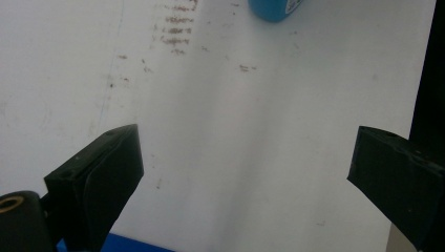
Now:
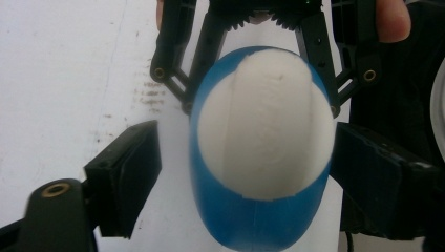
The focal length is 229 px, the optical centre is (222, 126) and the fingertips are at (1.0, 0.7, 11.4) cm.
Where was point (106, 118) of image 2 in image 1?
[120, 59]
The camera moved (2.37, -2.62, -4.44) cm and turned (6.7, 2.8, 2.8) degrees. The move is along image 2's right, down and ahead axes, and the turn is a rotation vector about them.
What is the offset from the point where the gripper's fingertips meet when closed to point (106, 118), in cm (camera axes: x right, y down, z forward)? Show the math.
In image 1: (120, 59)
Lens distortion: small
With the camera's turn undone = (120, 59) rotated by (-6.7, -2.8, -2.8) degrees = (107, 91)
Parallax in y = 91 - 118 = -27 px
Pixels from centre = 91 - 126 = -35 px
Depth = (focal length · move down - pixels from centre · move ahead) / parallax = (229 · (-2.62) - (-35) · (-4.44)) / (-27) = (-599.98 - 155.4) / (-27) = -755.38 / (-27) = 28.0 cm
Right of the camera = (x - centre x) · depth / focal length = (106 - 222) · 28.0 / 229 = -14.2 cm
Down from the camera = (y - centre y) · depth / focal length = (118 - 126) · 28.0 / 229 = -1.0 cm
Offset = (right, down, depth) - fingertips = (-14.2, -1.0, 28.0) - (1.0, 0.7, 11.4) = (-15.2, -1.7, 16.6) cm
If I closed now, would that point be between the fingertips? no
